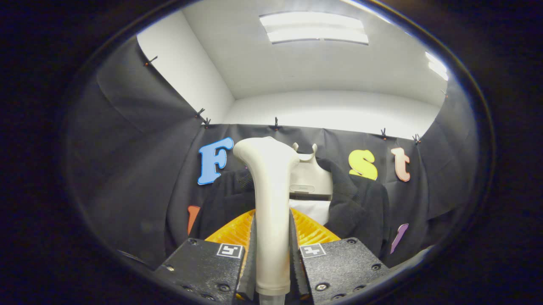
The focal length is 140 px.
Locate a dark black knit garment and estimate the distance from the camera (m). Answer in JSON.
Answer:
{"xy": [361, 203], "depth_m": 0.177}

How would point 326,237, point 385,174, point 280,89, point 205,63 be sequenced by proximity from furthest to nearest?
point 280,89 > point 205,63 > point 385,174 > point 326,237

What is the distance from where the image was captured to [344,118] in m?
1.03

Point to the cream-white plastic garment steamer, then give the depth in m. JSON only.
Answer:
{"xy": [272, 203], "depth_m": 0.110}

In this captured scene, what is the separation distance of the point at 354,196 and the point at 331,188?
0.153 feet

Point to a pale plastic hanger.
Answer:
(308, 171)

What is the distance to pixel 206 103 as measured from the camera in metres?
1.41

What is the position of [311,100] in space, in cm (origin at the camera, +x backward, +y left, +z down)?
(-140.3, -40.4, -69.8)

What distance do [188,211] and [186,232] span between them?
15.3 centimetres

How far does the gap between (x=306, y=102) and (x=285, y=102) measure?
262mm

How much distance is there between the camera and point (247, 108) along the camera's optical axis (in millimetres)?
1709

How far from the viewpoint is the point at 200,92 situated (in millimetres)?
1265

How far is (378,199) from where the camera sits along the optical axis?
171 millimetres

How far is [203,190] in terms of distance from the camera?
67.2 centimetres

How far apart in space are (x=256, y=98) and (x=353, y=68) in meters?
1.43

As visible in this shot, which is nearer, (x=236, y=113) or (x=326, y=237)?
(x=326, y=237)

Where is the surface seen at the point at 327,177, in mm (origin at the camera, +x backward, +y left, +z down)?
(-236, -95, 49)

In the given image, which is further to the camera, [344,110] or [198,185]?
[344,110]

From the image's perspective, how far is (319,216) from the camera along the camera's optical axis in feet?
0.57

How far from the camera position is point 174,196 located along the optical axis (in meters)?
0.58

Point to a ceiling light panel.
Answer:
[314,27]
